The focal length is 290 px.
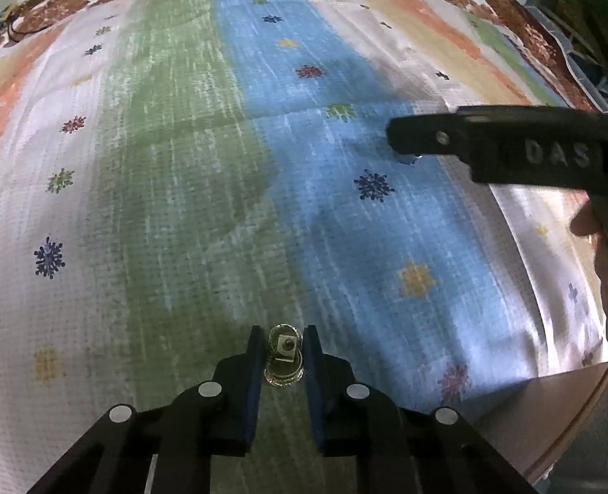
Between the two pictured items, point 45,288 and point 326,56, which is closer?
point 45,288

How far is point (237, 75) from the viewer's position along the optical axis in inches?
7.43

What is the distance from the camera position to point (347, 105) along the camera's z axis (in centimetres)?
18.6

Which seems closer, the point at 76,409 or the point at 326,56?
the point at 76,409

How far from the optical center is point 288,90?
187mm

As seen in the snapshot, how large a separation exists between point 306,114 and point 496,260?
0.153 m

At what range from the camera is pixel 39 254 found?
0.110m

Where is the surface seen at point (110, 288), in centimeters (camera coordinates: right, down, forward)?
(-9.0, 1.8, 11.4)

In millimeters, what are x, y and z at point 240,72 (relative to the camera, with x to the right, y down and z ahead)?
(-45, -134, 191)

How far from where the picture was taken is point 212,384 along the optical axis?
0.239 ft

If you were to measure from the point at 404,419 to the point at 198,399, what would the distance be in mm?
56

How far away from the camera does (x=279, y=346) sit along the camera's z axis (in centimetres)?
11.7

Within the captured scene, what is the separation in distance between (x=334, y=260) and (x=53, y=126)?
0.230 m

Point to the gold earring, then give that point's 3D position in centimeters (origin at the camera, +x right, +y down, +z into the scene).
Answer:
[284, 361], at (-0.8, 4.7, 11.4)

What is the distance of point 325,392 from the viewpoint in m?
0.073

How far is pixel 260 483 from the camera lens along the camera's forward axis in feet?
0.288

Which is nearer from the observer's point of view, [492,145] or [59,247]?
[492,145]

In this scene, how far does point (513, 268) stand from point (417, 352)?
0.096 m
